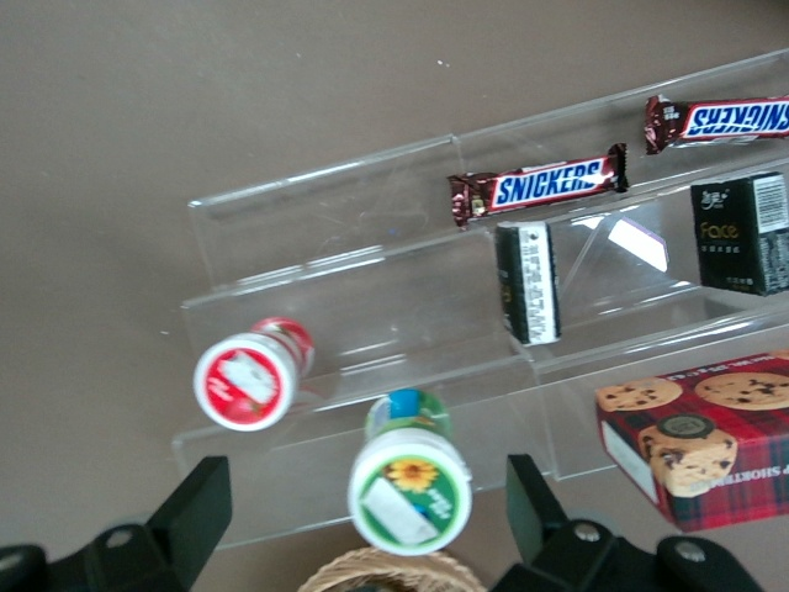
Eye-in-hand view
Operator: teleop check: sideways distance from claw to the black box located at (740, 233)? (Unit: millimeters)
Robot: right 217
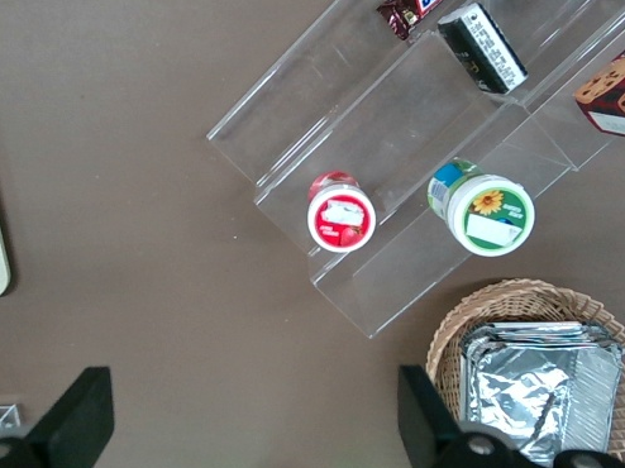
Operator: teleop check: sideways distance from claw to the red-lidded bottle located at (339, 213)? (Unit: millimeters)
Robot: right 50
